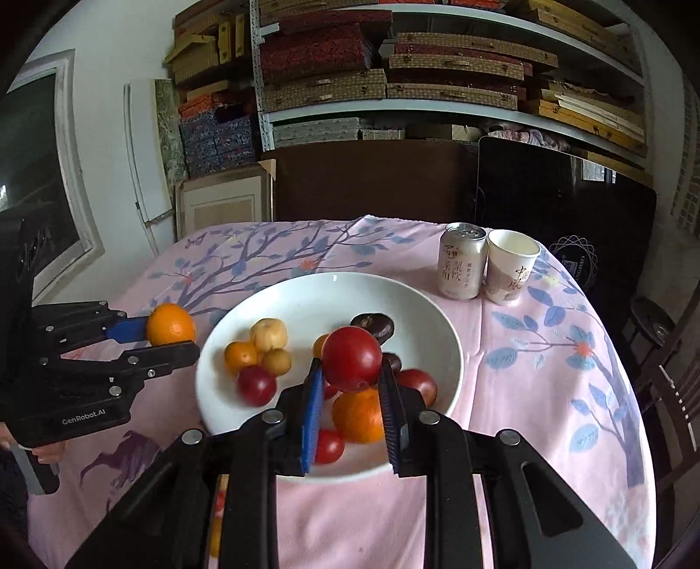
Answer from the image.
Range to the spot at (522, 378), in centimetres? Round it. 23cm
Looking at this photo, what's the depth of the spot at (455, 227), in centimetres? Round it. 33cm
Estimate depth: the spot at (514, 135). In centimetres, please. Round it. 81cm
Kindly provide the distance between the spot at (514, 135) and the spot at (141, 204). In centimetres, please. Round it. 182cm
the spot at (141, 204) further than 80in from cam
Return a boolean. False
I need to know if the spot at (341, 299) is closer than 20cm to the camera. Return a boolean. False
